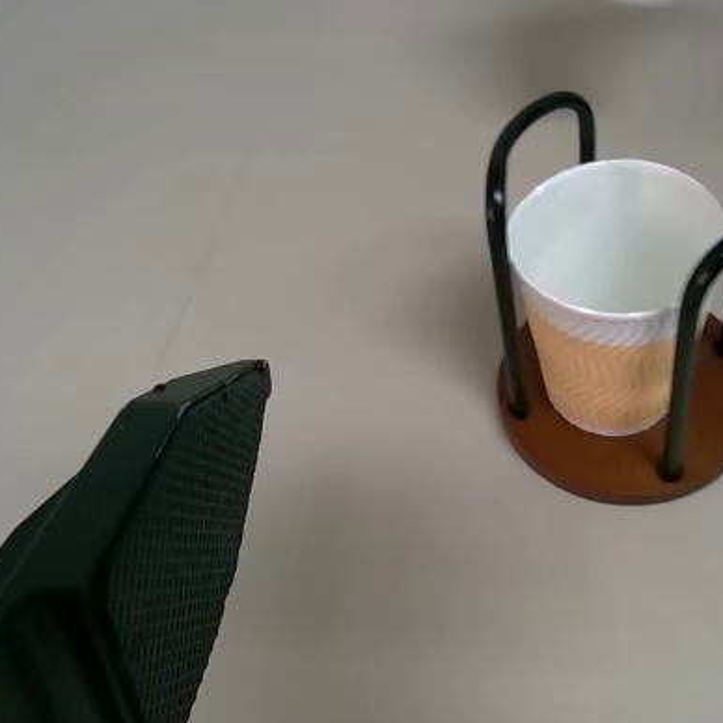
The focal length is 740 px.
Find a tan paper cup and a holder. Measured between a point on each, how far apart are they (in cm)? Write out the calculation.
Tan paper cup: pixel (610, 237), depth: about 26.9 cm
Holder: pixel (660, 464), depth: about 26.5 cm
Offset across the image: about 8.4 cm
Depth offset = 26.9 - 26.5 = 0.4 cm
Distance = sqrt(offset across the image^2 + depth offset^2) = sqrt(8.4^2 + 0.4^2) = 8.4 cm
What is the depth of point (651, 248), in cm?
26.6
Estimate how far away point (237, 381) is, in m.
0.09
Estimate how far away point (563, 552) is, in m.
0.27
